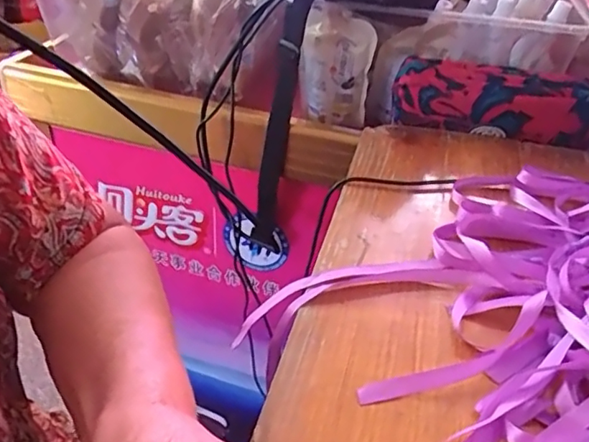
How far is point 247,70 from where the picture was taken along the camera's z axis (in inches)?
24.69

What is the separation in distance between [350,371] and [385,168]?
9.05 inches

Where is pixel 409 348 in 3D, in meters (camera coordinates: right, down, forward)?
(0.065, 0.071, 0.313)

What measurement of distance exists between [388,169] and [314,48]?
7.50 inches

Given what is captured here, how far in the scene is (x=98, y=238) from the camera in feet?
1.04

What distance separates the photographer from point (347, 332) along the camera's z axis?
0.33m

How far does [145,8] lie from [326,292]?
1.429ft

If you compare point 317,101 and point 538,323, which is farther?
point 317,101

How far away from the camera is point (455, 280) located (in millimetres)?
362

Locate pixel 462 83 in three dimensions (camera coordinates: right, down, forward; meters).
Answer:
(0.156, -0.128, 0.520)

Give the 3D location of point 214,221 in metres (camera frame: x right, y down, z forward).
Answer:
(-0.105, 0.000, 0.724)

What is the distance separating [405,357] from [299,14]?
370 mm

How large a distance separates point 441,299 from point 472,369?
6.2 cm

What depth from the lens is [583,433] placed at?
0.841 feet

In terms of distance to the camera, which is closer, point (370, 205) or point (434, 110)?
point (370, 205)

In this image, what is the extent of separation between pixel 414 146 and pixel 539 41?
0.19 metres

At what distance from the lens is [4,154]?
10.02 inches

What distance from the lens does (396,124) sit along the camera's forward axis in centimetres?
55.8

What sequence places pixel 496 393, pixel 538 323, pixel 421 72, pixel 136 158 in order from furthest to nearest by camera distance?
pixel 136 158 > pixel 421 72 > pixel 538 323 > pixel 496 393

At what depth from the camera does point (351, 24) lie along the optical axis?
57.6cm

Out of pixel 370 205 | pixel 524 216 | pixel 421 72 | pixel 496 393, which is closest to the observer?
pixel 496 393

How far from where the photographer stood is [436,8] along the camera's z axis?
549mm
